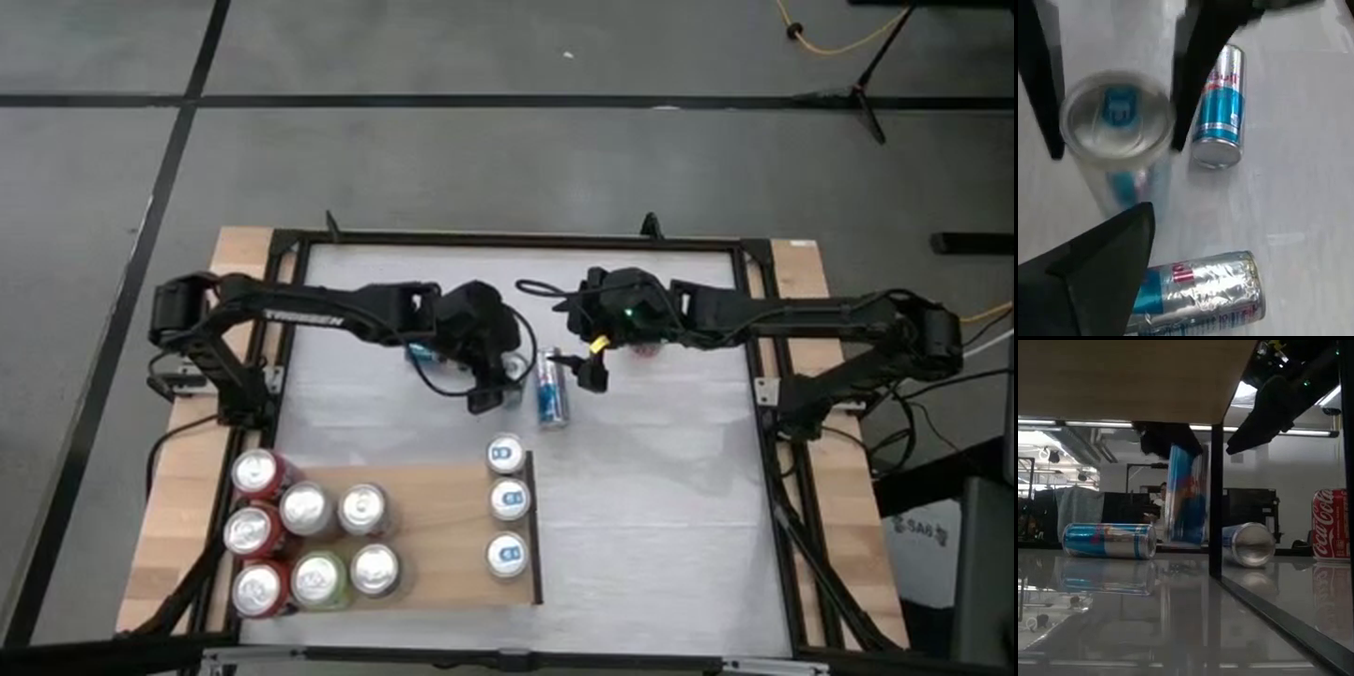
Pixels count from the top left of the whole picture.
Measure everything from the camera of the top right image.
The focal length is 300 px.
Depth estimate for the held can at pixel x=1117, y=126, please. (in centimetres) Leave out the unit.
14.0
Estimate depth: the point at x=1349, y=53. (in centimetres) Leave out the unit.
40.9
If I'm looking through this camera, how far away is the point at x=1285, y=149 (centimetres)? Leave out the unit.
32.3
